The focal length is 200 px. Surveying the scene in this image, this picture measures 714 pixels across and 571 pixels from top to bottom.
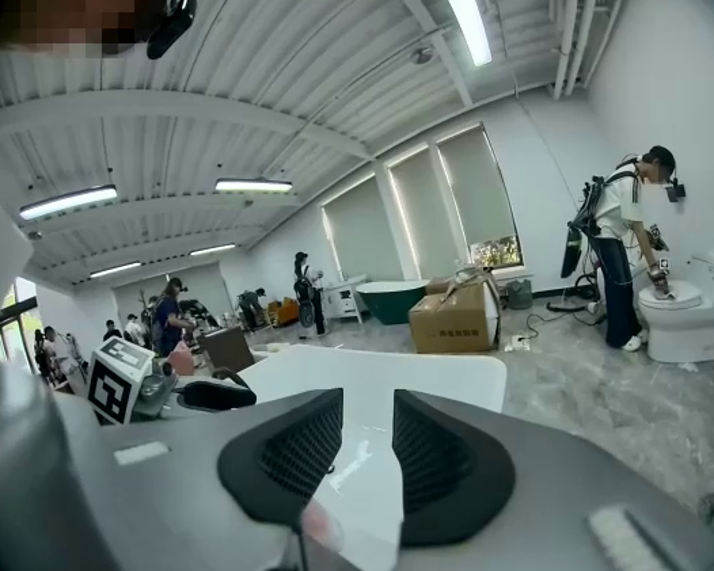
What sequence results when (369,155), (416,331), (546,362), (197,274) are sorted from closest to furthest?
(546,362)
(416,331)
(369,155)
(197,274)

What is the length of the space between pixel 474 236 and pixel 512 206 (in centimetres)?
68.5

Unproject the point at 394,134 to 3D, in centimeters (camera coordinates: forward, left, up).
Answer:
(265.9, -54.6, 227.6)

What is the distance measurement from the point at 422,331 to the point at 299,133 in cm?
253.0

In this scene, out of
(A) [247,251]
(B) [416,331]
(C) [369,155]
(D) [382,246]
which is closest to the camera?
(B) [416,331]

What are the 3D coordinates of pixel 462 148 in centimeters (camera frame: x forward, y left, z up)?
(246.0, -151.9, 201.3)

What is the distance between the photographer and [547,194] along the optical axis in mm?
1899

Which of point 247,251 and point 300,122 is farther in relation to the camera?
point 247,251

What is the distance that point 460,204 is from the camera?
106.95 inches

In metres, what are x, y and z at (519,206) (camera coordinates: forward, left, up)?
(2.195, -2.157, 1.063)

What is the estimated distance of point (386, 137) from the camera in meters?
2.75

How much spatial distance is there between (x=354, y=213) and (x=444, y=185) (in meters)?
1.76

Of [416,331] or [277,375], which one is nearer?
[277,375]

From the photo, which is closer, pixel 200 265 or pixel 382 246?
pixel 382 246

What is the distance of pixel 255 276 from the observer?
210.04 inches

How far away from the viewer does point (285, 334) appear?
13.884 ft

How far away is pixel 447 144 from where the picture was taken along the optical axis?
2.57 m

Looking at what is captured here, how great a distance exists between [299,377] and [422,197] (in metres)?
3.01

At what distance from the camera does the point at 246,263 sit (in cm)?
524.7

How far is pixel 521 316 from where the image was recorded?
194.6 centimetres

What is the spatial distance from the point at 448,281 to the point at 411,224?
1373 mm

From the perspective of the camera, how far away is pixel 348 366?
110.6 cm

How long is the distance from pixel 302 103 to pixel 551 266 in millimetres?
3638
